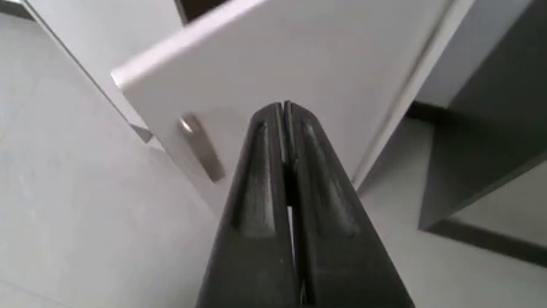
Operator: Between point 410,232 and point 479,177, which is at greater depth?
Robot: Point 410,232.
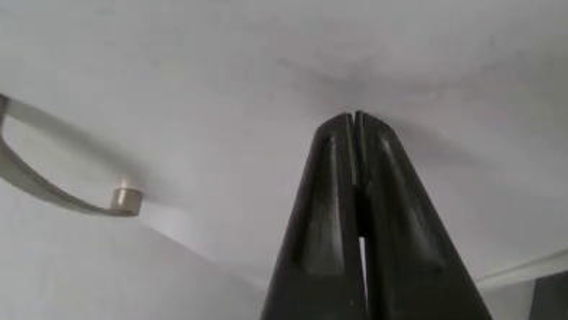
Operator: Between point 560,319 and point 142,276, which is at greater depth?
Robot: Point 142,276.
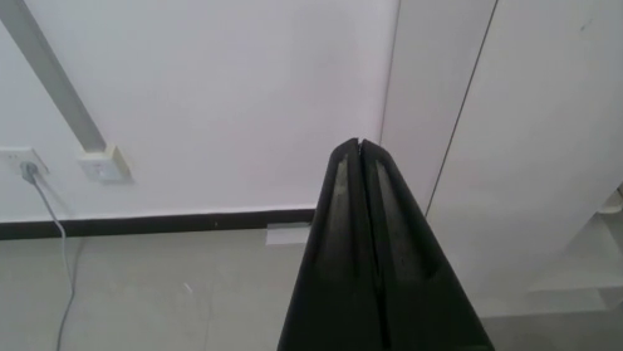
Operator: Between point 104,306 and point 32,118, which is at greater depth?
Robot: Point 104,306.
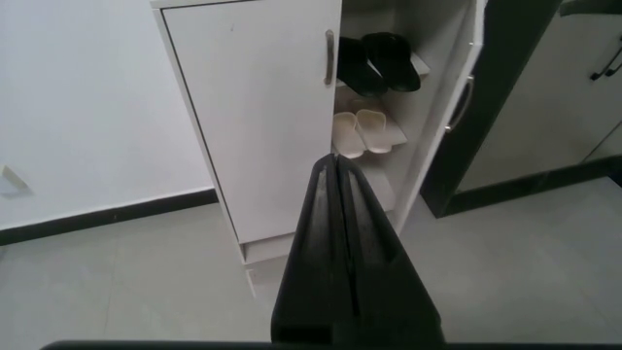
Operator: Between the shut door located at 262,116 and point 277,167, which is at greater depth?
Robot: Point 277,167.
